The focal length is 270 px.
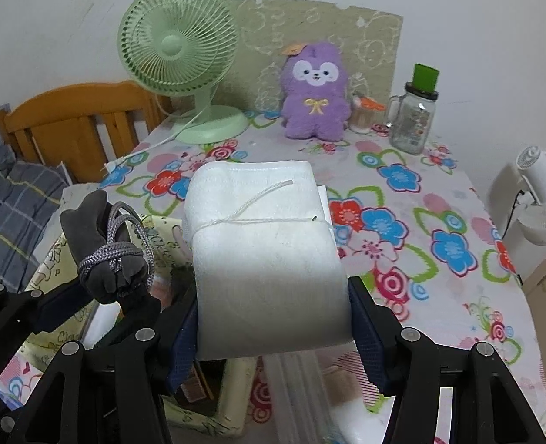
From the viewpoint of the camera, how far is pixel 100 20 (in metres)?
0.45

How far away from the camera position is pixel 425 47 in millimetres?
445

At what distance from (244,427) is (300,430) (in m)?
0.05

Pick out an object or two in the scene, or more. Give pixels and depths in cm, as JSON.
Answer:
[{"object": "folded white towel", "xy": [262, 251], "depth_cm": 10.9}, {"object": "green desk fan", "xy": [180, 46], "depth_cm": 33.3}, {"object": "flowered table", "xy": [432, 229], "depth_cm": 34.4}, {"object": "green lid", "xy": [426, 78], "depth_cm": 39.1}, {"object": "purple plush toy", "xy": [315, 94], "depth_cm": 47.1}]

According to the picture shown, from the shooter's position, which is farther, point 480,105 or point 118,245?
point 480,105

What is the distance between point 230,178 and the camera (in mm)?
121

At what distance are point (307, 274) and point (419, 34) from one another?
63.1 cm

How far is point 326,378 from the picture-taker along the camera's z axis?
20.9 cm

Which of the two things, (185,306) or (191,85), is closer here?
(185,306)

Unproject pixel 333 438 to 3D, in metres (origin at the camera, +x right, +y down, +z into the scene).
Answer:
(0.050, 0.184, 0.168)

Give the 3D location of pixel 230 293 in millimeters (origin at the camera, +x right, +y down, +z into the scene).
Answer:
(-16, 27, 100)

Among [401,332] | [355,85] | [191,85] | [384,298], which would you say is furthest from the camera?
[355,85]

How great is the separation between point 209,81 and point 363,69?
35.4 cm

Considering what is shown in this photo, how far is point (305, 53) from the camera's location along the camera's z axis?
478 mm

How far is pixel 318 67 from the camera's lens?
0.47 m

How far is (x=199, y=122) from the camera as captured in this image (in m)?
0.53

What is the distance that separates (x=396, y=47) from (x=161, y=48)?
490 millimetres

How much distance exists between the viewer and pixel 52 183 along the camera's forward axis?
703 millimetres
